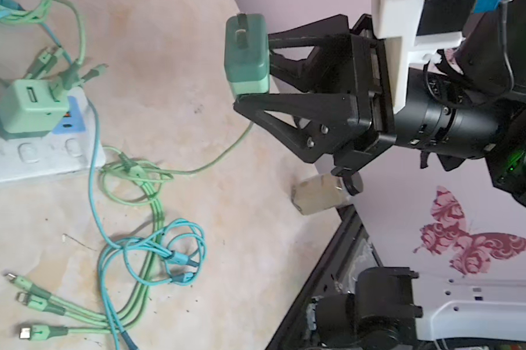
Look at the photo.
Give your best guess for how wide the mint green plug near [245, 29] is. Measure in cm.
2.8 centimeters, roughly.

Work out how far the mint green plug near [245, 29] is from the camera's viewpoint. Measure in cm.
The camera is 25.4 centimeters from the mint green plug near [245, 29].

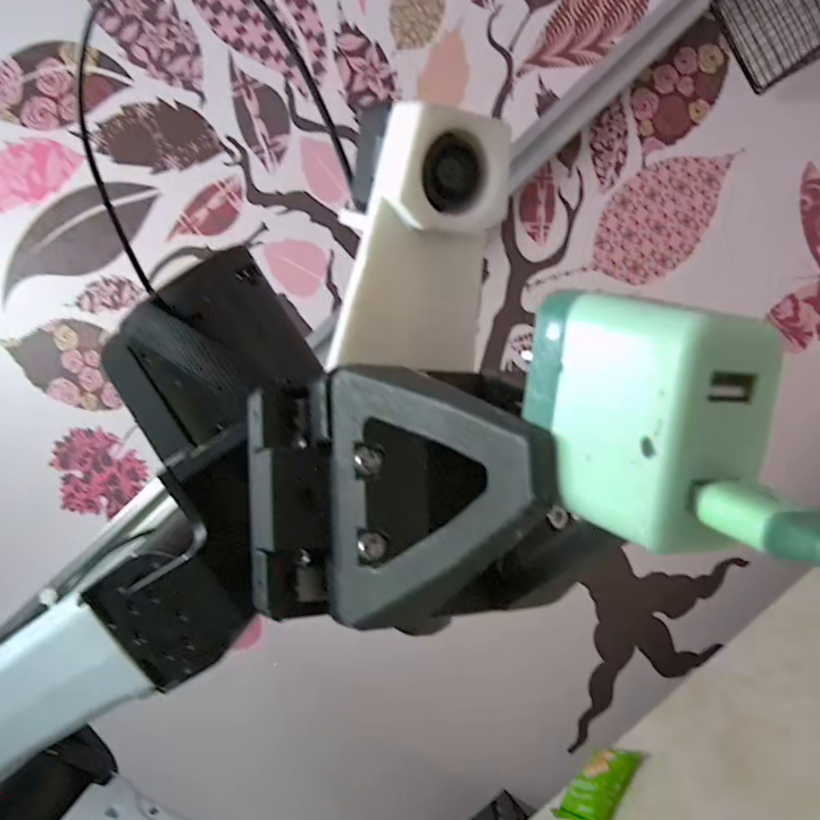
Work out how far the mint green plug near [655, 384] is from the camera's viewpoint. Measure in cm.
The camera is 13.2 centimeters from the mint green plug near [655, 384].

